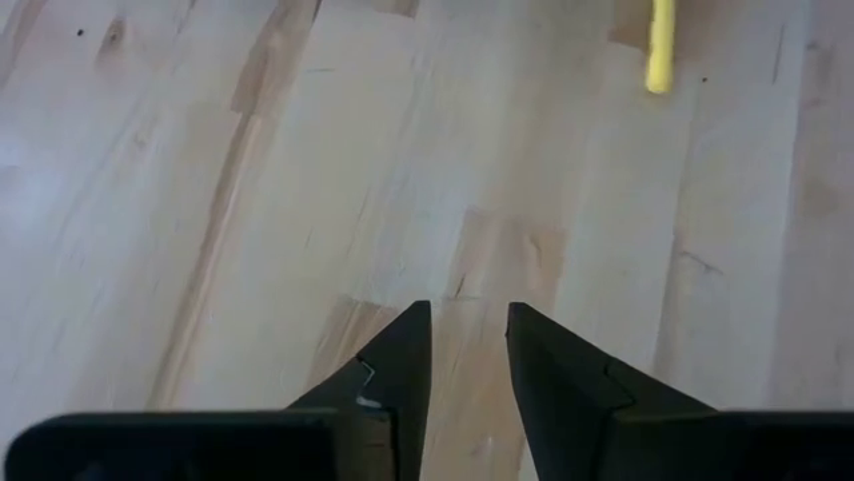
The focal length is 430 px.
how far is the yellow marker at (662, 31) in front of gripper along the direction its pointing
The gripper's remaining advance to be level with the yellow marker at (662, 31) is 5.3 in.
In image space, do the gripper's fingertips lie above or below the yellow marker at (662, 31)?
The gripper's fingertips appear below the yellow marker at (662, 31) in the picture.
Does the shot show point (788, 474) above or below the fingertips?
In the shot, point (788, 474) is below the fingertips.
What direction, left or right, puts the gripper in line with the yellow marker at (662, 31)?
Aligning the TCP with the yellow marker at (662, 31) requires a shift to the right.
